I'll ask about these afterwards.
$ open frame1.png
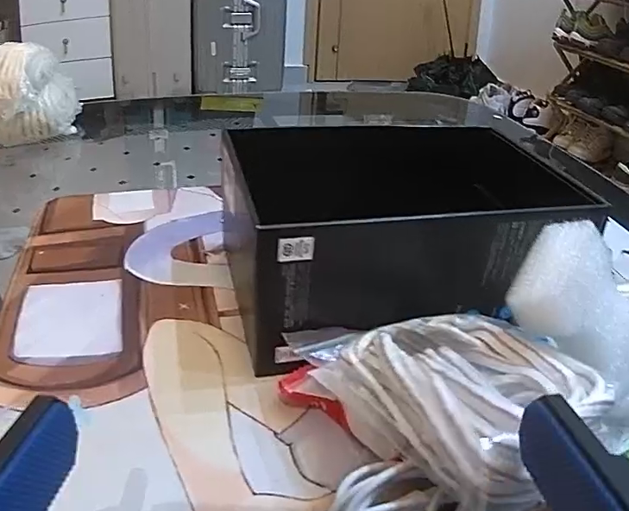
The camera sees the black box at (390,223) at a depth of 8.1 in.
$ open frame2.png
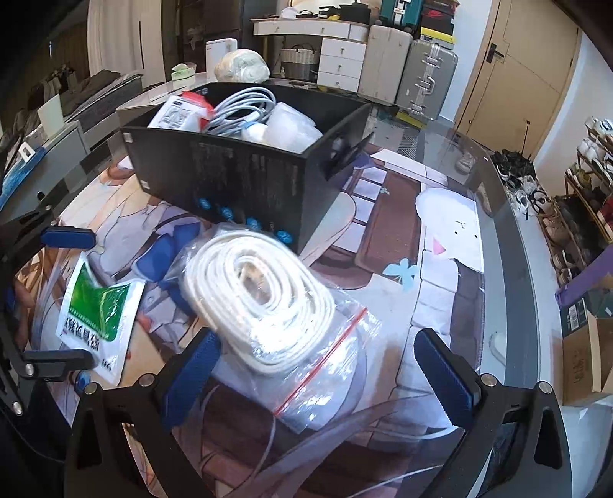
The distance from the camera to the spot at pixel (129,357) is 3.9 in.
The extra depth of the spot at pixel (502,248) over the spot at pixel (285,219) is 2.7 in.
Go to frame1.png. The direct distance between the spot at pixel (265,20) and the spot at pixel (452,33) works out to 46.4 in.
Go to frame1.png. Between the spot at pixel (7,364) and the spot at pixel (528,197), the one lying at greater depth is the spot at pixel (528,197).
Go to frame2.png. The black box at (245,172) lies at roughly 4.3 in from the camera.
